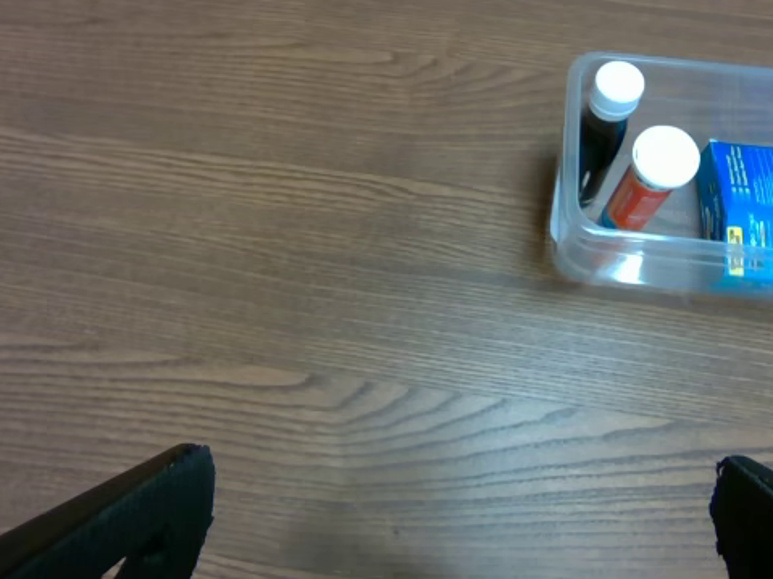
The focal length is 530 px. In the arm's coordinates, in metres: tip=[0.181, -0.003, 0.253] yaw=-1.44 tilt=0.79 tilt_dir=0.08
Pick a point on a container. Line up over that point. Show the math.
Container: pixel (741, 104)
Where the gripper would land: (439, 474)
Gap right in the picture ≈ 0.203 m
Gap up in the picture ≈ 0.244 m
Picture right, in the arm's axes = (cos(yaw), sin(yaw)) = (cos(-1.44), sin(-1.44)) = (0.130, -0.991)
Picture up, in the arm's axes = (-sin(yaw), cos(yaw)) = (0.991, 0.130)
Move = gap right × picture right + gap up × picture up = 0.203 × (0.130, -0.991) + 0.244 × (0.991, 0.130) = (0.268, -0.169) m
Target = tip + move = (0.181, -0.003) + (0.268, -0.169) = (0.449, -0.172) m
Distance to move = √(0.268² + (-0.169)²) = 0.317 m
Already lined up (within 0.02 m)? 0.317 ≥ 0.02, so no
